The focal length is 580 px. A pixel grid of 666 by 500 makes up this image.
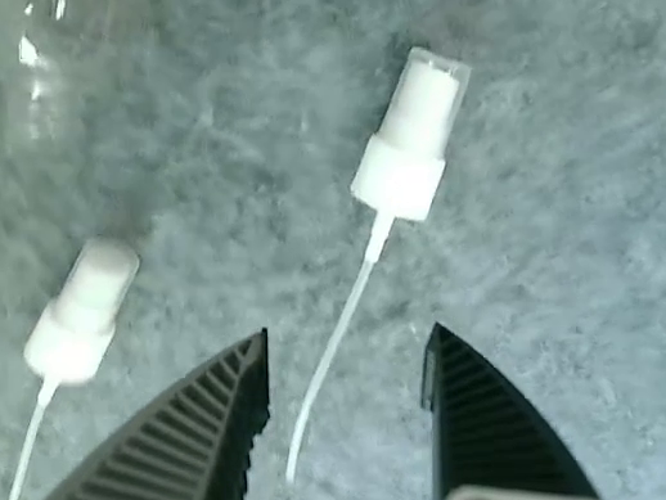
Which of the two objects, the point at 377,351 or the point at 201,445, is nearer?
the point at 201,445

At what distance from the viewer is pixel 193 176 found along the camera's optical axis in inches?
7.32

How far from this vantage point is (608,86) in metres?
0.166

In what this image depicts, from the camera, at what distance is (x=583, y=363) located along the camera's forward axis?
0.206 m

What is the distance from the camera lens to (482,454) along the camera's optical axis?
0.086 metres

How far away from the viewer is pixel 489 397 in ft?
0.322

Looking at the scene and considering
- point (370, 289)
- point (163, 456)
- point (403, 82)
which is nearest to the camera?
point (163, 456)

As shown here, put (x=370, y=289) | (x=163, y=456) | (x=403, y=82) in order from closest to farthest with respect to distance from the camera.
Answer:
(x=163, y=456) → (x=403, y=82) → (x=370, y=289)

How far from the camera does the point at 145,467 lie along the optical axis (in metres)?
0.085

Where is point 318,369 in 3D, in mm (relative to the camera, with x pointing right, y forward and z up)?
(-5, 215, -44)

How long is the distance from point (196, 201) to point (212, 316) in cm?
4.4

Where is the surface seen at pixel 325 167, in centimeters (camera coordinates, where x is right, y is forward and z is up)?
(-0.2, 18.2, 2.6)

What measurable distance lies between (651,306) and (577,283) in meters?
0.026

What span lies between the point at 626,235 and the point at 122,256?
6.44 inches

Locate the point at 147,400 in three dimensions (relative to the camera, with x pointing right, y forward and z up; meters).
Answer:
(-0.072, 0.227, -0.058)

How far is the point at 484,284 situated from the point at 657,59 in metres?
0.083

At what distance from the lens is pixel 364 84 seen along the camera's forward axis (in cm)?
17.0

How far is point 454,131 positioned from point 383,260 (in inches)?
1.89

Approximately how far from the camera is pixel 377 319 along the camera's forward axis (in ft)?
0.670

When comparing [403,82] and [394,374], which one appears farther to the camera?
[394,374]

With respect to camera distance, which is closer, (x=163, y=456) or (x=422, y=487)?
(x=163, y=456)

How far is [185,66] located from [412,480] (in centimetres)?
17.7

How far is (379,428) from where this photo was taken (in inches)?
8.86
